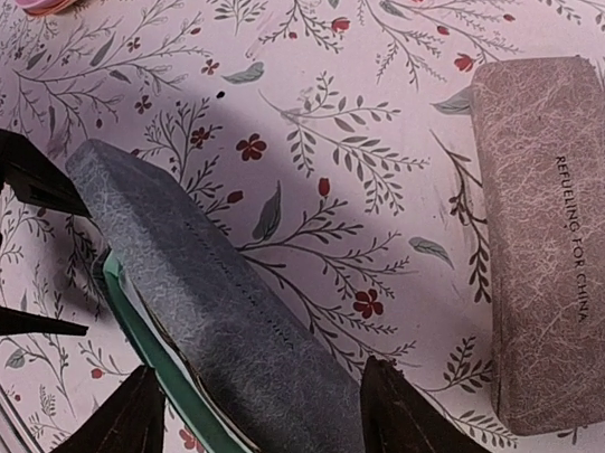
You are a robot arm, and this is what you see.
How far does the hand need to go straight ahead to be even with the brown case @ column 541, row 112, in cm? 6.6 cm.
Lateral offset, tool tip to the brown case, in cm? 12.0 cm right.
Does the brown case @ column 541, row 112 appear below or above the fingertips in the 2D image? Above.
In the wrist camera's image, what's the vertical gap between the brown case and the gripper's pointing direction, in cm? 6.1 cm up.
